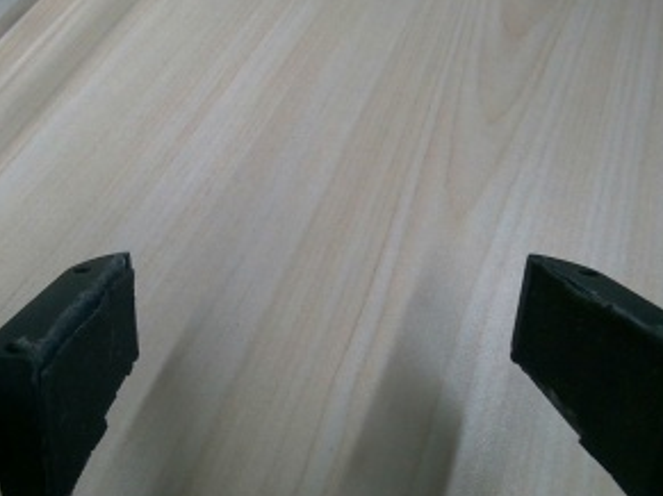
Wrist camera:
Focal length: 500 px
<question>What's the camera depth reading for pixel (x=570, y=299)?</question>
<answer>7.7 cm</answer>
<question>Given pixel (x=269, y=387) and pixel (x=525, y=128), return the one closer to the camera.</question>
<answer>pixel (x=269, y=387)</answer>
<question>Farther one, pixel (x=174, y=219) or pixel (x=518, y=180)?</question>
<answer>pixel (x=518, y=180)</answer>
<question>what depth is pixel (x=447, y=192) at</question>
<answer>14.9 cm</answer>
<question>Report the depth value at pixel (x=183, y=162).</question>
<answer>13.9 cm</answer>
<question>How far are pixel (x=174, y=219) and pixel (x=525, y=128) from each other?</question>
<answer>11.4 cm</answer>
